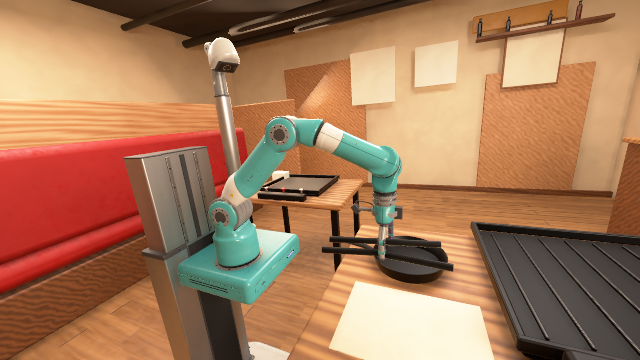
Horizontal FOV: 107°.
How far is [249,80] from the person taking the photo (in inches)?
191.53

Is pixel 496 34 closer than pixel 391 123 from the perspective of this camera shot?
Yes

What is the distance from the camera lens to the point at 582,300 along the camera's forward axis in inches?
25.08

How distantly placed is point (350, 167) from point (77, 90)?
3.857 meters

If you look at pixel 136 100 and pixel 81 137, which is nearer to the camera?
pixel 81 137

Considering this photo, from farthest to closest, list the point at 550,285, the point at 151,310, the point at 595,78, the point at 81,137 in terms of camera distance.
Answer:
the point at 595,78, the point at 81,137, the point at 151,310, the point at 550,285

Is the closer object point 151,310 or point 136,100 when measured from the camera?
point 151,310

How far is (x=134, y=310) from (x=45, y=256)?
68.3 centimetres

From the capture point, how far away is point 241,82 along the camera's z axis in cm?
495.1

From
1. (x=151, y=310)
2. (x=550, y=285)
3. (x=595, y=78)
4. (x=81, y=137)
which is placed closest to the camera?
(x=550, y=285)

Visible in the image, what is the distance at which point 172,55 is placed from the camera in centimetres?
381.5

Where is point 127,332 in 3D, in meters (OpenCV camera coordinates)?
(-1.293, 1.025, 1.602)

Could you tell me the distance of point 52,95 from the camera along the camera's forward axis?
2604 mm

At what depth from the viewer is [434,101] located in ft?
12.085

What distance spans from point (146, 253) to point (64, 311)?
1739mm

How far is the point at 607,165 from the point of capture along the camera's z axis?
3108 millimetres

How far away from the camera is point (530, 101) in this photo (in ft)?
10.436

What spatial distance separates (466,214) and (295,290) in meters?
2.324

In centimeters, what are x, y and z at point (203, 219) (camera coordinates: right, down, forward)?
(-41.0, 13.9, 84.0)

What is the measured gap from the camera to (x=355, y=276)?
84.6 centimetres

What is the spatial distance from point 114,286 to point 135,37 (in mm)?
3292

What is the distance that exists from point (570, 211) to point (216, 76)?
3944 mm

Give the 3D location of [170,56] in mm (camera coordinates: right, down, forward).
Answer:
(-2374, -1961, 3786)
